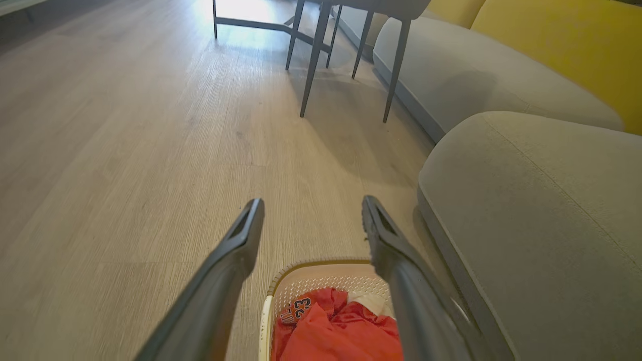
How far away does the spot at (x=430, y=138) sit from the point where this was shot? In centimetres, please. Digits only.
109.9
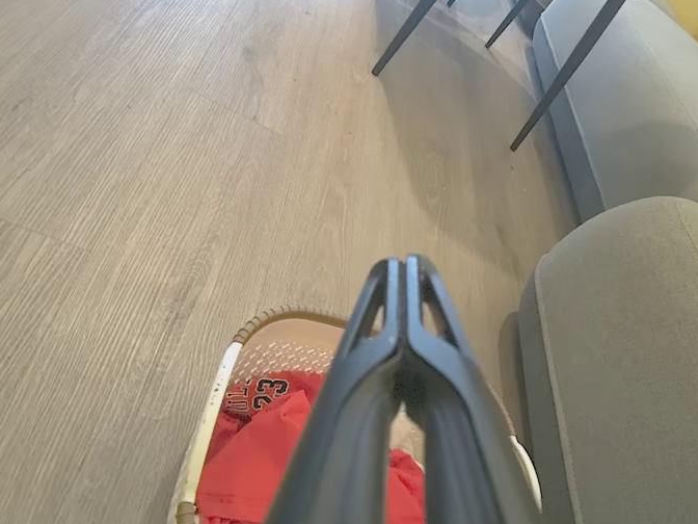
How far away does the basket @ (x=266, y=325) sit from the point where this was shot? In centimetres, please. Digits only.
45.7
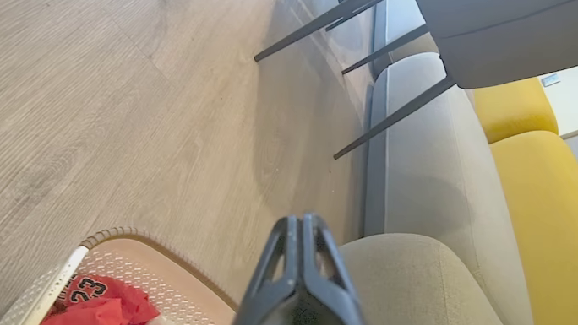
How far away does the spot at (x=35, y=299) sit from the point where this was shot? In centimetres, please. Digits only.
36.6
